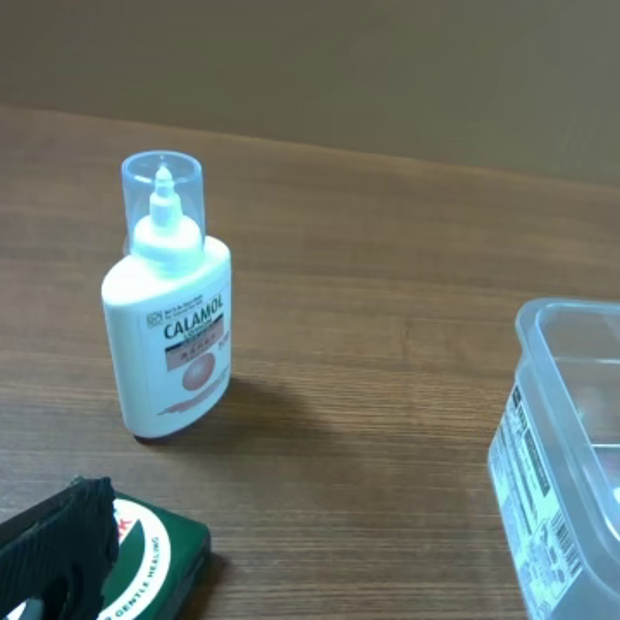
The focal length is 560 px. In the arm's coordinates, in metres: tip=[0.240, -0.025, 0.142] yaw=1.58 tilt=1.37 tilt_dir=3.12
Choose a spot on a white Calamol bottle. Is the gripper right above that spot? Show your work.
White Calamol bottle: at (167, 285)
Where the gripper would land: below the picture
Offset right in the picture ≈ -0.081 m
Offset up in the picture ≈ 0.133 m
Picture right, in the arm's axes = (cos(yaw), sin(yaw)) = (cos(1.58), sin(1.58)) = (-0.009, 1.000)
Picture up, in the arm's axes = (-sin(yaw), cos(yaw)) = (-1.000, -0.009)
Move = offset right × picture right + offset up × picture up = -0.081 × (-0.009, 1.000) + 0.133 × (-1.000, -0.009) = (-0.132, -0.082) m
Goal = tip + move = (0.240, -0.025) + (-0.132, -0.082) = (0.108, -0.107) m
Length of the move = √((-0.132)² + (-0.082)²) = 0.155 m
Lined up (within 0.02 m)? 0.155 ≥ 0.02, so no
